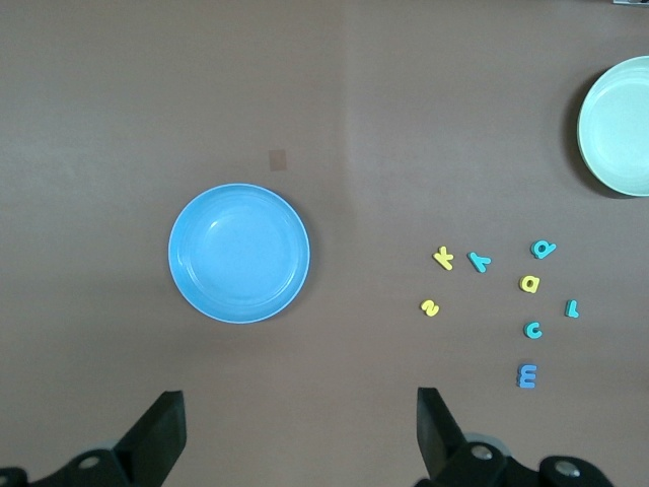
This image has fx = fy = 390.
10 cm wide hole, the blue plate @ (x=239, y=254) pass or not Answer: No.
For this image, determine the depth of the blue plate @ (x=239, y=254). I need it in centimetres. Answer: 57.1 cm.
